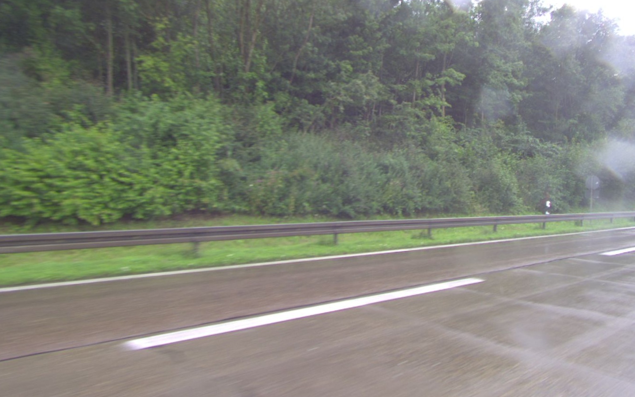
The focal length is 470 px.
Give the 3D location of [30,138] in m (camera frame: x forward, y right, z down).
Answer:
(12.65, -7.61, -1.53)

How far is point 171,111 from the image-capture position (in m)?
17.9

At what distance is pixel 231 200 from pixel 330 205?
13.8ft

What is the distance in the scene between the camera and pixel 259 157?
60.6 ft

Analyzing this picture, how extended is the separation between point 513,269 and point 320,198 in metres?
10.0

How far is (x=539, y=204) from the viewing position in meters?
29.6

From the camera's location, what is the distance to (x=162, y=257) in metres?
9.83

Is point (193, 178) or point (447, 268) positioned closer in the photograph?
point (447, 268)

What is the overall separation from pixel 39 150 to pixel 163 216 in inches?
149

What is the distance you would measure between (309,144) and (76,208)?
10.5 metres

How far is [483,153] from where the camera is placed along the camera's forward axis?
3110 cm

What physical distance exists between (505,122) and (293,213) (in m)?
28.7

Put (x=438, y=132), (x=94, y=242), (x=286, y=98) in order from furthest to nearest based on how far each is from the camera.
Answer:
(x=438, y=132) → (x=286, y=98) → (x=94, y=242)

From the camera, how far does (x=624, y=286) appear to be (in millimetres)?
7839

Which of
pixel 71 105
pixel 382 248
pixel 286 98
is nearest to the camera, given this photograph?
pixel 382 248

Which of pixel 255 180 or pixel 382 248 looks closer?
pixel 382 248

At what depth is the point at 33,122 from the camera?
47.9 feet

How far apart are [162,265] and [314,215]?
31.7 feet

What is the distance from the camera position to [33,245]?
8.30m

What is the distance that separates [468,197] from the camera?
2347 cm

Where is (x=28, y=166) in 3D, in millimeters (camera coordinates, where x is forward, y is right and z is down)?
(12296, -7453, -797)

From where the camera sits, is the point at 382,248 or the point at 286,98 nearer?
the point at 382,248

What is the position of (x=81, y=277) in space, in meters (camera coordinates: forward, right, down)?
(8.36, -4.13, 1.33)
